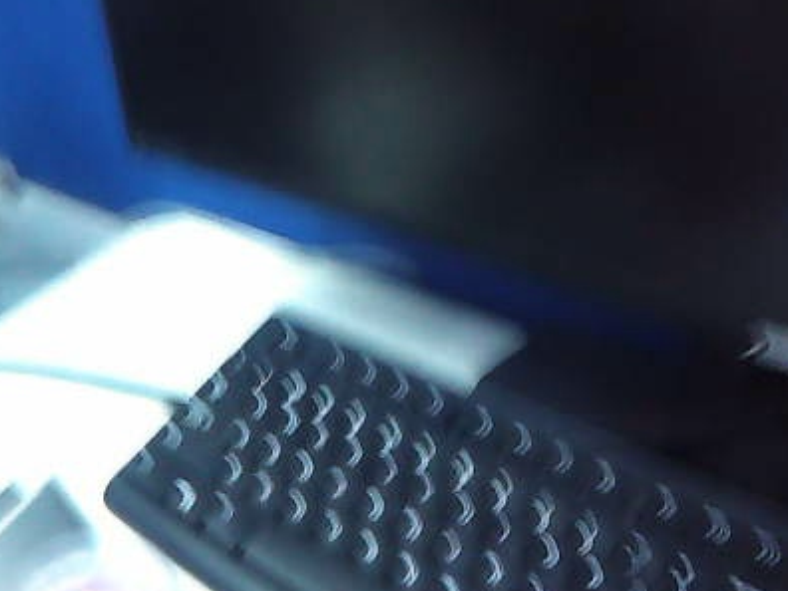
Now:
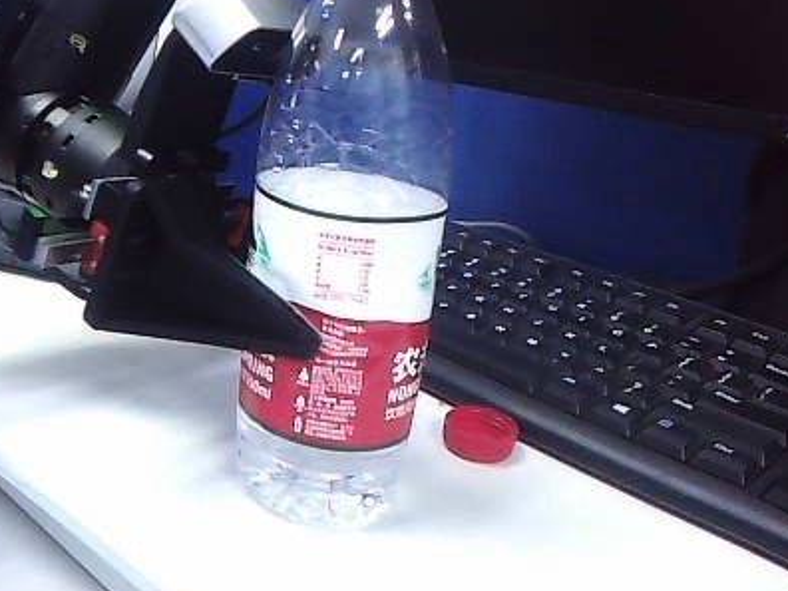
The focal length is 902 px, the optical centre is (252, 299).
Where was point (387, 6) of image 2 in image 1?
out of view
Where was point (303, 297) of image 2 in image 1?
out of view
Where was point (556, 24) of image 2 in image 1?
[408, 165]
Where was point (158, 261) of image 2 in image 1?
out of view
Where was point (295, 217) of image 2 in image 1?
out of view
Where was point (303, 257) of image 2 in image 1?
out of view
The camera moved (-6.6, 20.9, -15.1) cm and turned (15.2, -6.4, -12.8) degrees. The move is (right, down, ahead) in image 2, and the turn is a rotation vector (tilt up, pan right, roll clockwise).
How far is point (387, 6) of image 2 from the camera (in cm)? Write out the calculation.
In image 1: out of view, so can't triangulate
Depth ≈ 28.4 cm
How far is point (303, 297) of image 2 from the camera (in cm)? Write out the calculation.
In image 1: out of view, so can't triangulate
Depth ≈ 31.3 cm
